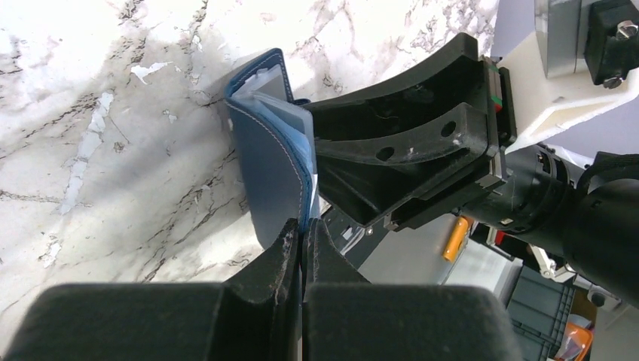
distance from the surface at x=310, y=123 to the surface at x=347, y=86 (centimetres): 16.3
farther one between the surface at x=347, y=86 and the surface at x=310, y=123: surface at x=347, y=86
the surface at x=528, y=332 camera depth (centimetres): 224.2
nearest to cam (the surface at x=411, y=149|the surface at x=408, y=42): surface at x=411, y=149
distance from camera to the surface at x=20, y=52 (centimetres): 12.3
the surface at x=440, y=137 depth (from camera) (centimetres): 14.2
